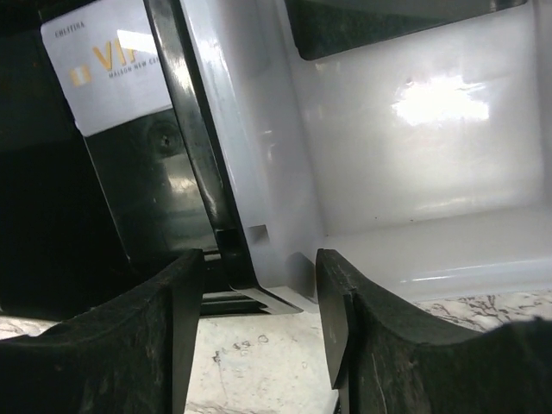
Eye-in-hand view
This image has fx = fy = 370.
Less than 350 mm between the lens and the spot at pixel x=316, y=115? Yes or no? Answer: Yes.
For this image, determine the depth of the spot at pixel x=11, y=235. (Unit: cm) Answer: Roughly 17.1 cm.
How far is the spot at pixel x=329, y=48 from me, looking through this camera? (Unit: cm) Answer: Somewhere near 16.1 cm.
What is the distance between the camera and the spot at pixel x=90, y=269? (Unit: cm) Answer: I'd estimate 20.4 cm.
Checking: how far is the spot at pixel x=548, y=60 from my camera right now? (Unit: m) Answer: Somewhere near 0.148 m.
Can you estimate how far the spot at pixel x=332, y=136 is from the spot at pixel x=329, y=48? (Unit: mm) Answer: Roughly 39 mm in a straight line.
